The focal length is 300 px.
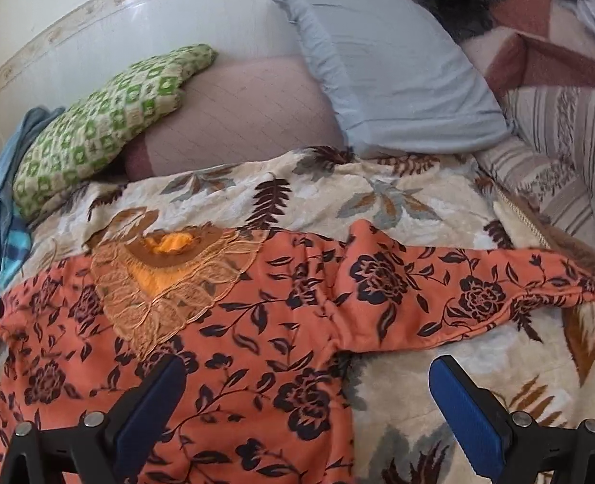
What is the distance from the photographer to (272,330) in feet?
0.97

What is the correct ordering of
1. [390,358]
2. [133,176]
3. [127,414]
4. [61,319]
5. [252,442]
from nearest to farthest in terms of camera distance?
[127,414], [252,442], [390,358], [61,319], [133,176]

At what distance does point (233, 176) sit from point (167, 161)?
195 millimetres

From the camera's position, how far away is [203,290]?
0.34 metres

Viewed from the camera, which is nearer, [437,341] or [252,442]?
[252,442]

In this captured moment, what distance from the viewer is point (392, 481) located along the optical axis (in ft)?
0.56

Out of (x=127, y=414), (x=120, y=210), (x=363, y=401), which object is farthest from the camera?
(x=120, y=210)

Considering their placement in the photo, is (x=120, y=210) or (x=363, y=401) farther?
(x=120, y=210)

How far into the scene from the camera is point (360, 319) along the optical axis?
0.27 metres

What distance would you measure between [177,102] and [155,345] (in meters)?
0.48

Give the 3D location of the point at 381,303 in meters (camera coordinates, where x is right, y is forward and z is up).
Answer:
(0.082, 0.278, -0.059)

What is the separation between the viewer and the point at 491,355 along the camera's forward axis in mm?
244

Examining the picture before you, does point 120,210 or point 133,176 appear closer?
point 120,210

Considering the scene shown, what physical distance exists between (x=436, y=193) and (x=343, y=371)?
34.4 centimetres

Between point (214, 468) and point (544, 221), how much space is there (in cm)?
57.0

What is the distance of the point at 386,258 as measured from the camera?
1.075ft

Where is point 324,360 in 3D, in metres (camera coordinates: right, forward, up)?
(0.025, 0.255, -0.109)

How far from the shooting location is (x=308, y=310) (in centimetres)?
30.4

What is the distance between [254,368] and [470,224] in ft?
1.21

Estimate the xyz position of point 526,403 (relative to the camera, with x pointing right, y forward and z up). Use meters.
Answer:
(0.231, 0.194, -0.155)

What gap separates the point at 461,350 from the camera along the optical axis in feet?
0.84

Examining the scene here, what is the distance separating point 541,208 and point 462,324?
0.999 feet

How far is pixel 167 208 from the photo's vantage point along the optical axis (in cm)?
49.7
